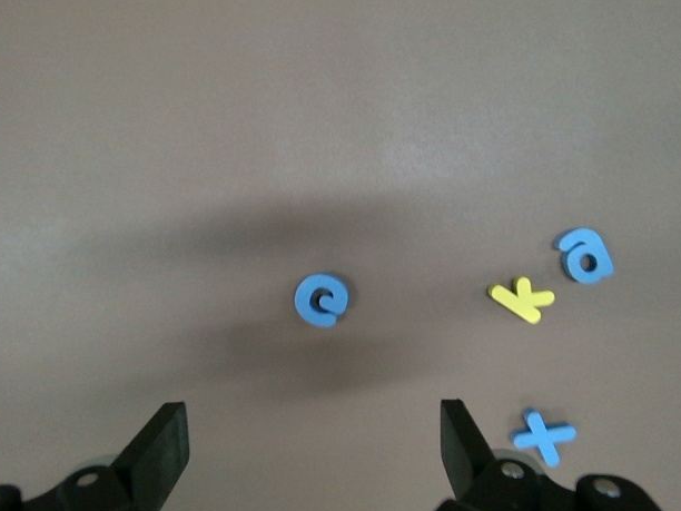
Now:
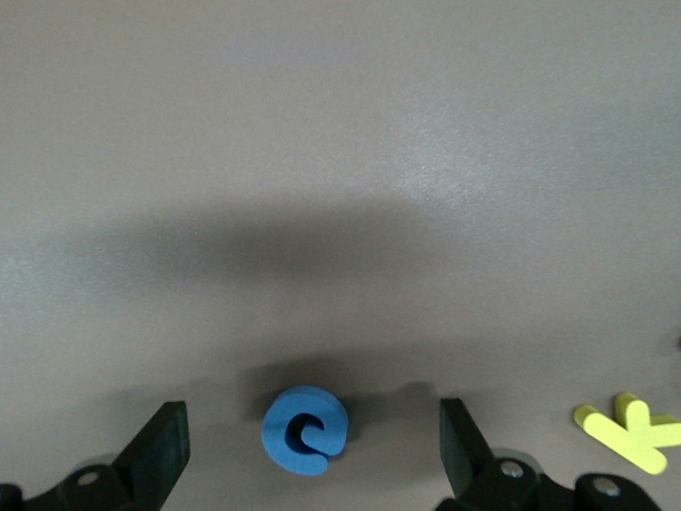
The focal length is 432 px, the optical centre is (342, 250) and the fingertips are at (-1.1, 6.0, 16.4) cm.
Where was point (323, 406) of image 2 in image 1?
[332, 283]
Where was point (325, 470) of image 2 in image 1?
[334, 324]
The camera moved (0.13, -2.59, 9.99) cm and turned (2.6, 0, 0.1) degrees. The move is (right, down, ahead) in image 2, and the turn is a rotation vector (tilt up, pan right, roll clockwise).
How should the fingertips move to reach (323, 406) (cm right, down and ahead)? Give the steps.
Same point in image 1: (332, 283)
Lens distortion: small
Corrected for the turn = (332, 283) rotated by (-2.6, 0, -0.1) degrees = (332, 303)
Disparity in y = 303 - 406 = -103 px
Pixels from centre = 303 - 250 = 53 px
Depth = (focal length · move down - pixels from centre · move ahead) / disparity = (432 · (-2.59) - 53 · 9.99) / (-103) = (-1118.88 - 529.47) / (-103) = -1648.35 / (-103) = 16.0 cm
Right of the camera = (x - centre x) · depth / focal length = (323 - 342) · 16.0 / 432 = -0.7 cm
Down from the camera = (y - centre y) · depth / focal length = (406 - 250) · 16.0 / 432 = 5.8 cm
Offset = (right, down, depth) - fingertips = (-0.7, 5.8, 16.0) - (-1.1, 6.0, 16.4) = (0.4, -0.2, -0.4) cm
Between the fingers? yes
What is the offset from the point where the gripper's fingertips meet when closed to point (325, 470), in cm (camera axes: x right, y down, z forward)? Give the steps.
Same point in image 1: (334, 324)
Lens distortion: small
Corrected for the turn = (334, 324) rotated by (-2.6, 0, -0.1) degrees = (334, 344)
Disparity in y = 344 - 470 = -126 px
Pixels from centre = 344 - 250 = 94 px
Depth = (focal length · move down - pixels from centre · move ahead) / disparity = (432 · (-2.59) - 94 · 9.99) / (-126) = (-1118.88 - 939.06) / (-126) = -2057.94 / (-126) = 16.3 cm
Right of the camera = (x - centre x) · depth / focal length = (325 - 342) · 16.3 / 432 = -0.6 cm
Down from the camera = (y - centre y) · depth / focal length = (470 - 250) · 16.3 / 432 = 8.3 cm
Offset = (right, down, depth) - fingertips = (-0.6, 8.3, 16.3) - (-1.1, 6.0, 16.4) = (0.5, 2.3, -0.1) cm
Between the fingers? no
